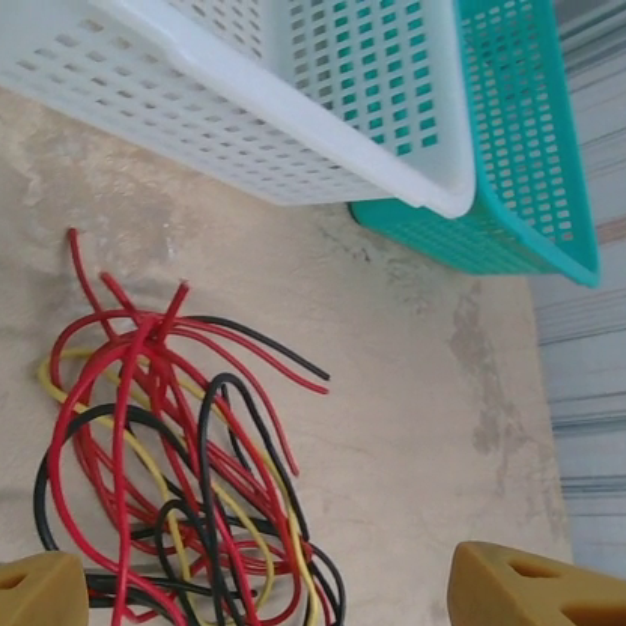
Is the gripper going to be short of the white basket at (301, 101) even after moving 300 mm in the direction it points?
No.
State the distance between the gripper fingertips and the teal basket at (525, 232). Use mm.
330 mm.
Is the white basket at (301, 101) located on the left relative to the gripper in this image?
No.
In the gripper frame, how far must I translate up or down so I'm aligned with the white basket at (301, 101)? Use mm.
63 mm up.
